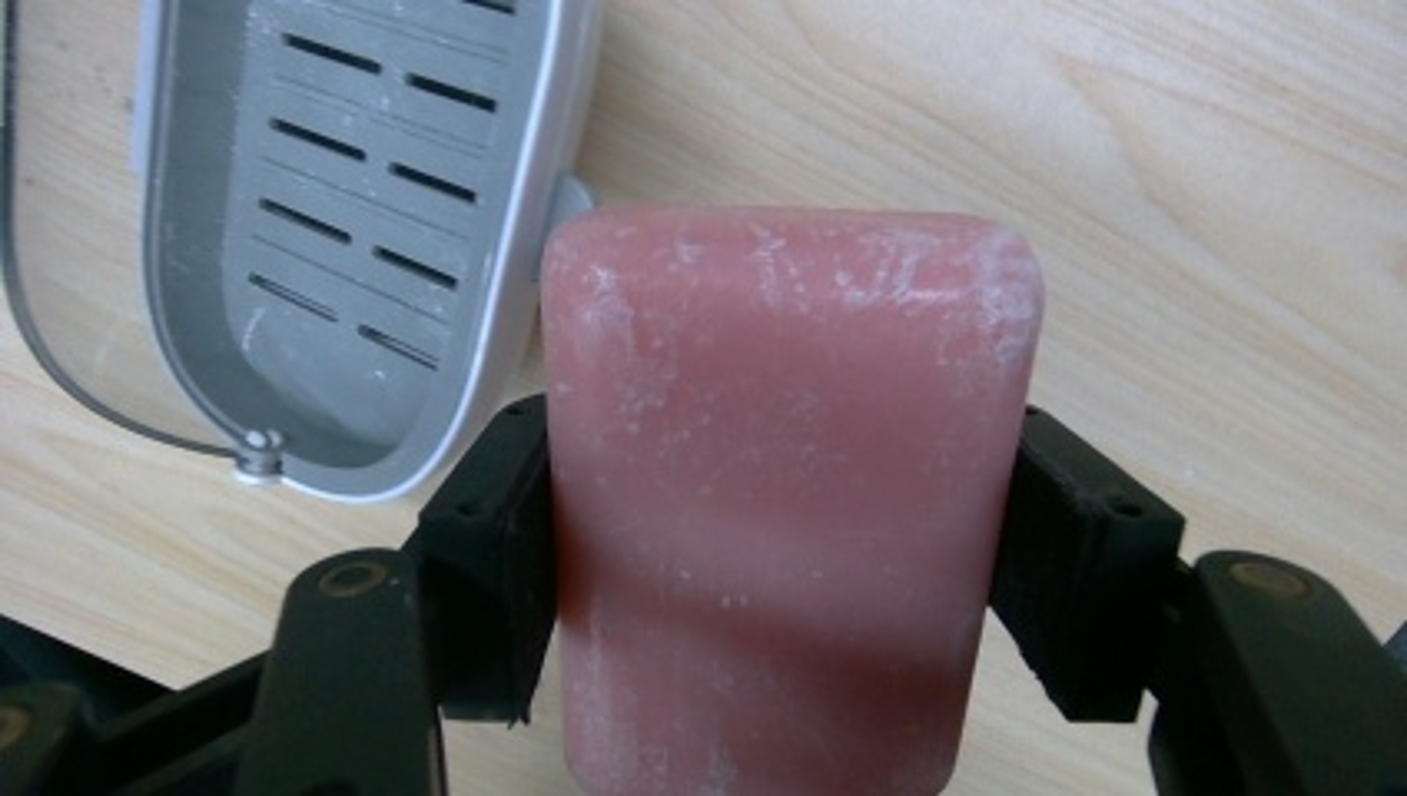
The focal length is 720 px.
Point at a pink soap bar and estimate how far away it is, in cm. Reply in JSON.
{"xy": [794, 346], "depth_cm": 7.0}
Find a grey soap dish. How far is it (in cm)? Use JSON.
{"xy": [363, 190], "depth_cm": 14.2}
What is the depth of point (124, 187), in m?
0.18
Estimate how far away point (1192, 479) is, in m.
0.17
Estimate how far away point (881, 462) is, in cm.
7.4
